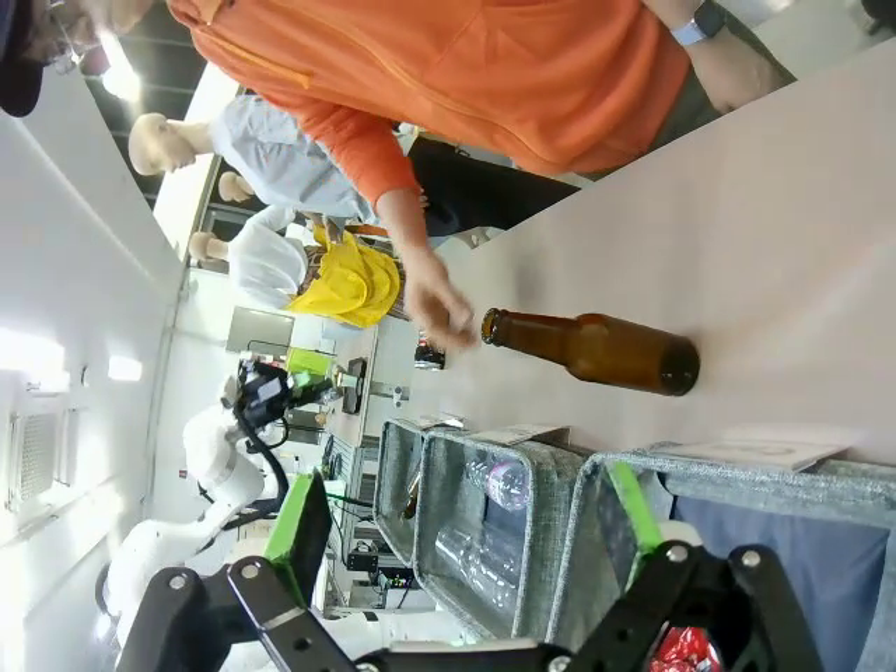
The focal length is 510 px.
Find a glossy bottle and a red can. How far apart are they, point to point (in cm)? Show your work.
Glossy bottle: pixel (604, 350), depth ~ 36.6 cm
Red can: pixel (686, 651), depth ~ 29.4 cm
Difference in the image plane ~ 22.6 cm
Depth difference = 36.6 - 29.4 = 7.2 cm
Total distance = sqrt(difference in the image plane**2 + depth difference**2) = sqrt(22.6**2 + 7.2**2) = 23.7 cm
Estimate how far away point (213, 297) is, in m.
5.132
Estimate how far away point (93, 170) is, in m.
2.357
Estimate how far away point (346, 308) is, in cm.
248.5
